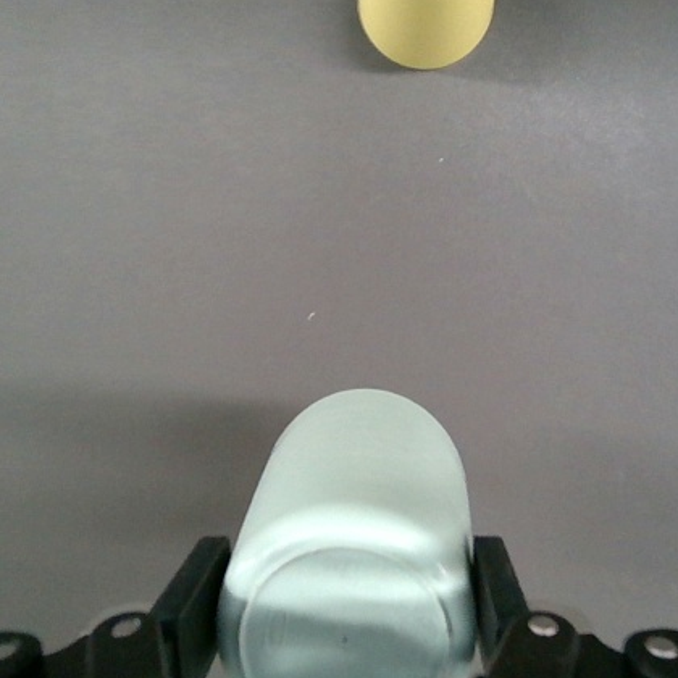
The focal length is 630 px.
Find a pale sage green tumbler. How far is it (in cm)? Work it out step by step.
Position in the image: (347, 609)
Opposite edges: (230, 564), (468, 564)
Apparent size = 468 - 230 = 238 px
Physical size ≈ 5.2 cm
Depth = focal length · physical size / apparent size = 630 · 5.2 / 238 = 13.8 cm
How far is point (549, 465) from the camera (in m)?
0.391
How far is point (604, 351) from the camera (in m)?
0.379
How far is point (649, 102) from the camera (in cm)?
35.5
